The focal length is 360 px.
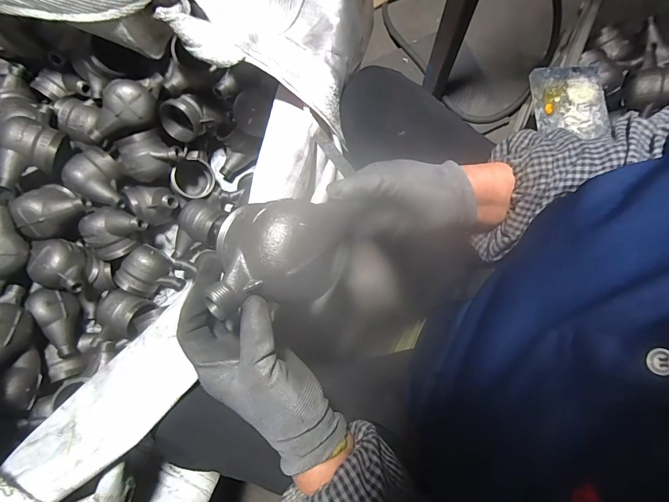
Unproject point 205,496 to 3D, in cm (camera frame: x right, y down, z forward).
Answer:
(-17.9, 34.3, 50.7)

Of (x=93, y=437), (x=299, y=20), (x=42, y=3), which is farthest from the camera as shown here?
(x=42, y=3)

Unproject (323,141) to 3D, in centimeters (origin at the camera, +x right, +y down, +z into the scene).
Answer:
(-1.0, -9.7, 32.3)

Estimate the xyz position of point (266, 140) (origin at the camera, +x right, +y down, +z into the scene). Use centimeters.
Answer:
(-9.7, -15.6, 51.5)

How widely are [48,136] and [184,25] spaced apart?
1.071 ft

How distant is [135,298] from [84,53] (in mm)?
421

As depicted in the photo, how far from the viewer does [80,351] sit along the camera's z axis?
65.1cm

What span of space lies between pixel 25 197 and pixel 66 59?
251mm

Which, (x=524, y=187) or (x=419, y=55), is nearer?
(x=524, y=187)

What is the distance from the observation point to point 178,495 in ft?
1.624

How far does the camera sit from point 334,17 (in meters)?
0.418

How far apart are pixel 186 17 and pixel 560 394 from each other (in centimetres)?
53.8

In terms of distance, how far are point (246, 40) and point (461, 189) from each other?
1.143 feet

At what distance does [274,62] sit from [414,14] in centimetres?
67.6

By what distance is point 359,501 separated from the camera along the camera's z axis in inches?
9.24

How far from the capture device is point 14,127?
0.567 metres

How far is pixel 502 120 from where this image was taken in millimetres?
858

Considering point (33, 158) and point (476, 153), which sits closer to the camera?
point (476, 153)

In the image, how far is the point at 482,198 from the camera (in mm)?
324

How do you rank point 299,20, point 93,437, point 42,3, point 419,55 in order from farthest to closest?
point 419,55
point 42,3
point 299,20
point 93,437

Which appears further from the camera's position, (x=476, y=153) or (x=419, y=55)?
(x=419, y=55)

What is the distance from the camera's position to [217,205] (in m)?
0.687

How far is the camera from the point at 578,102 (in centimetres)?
60.1
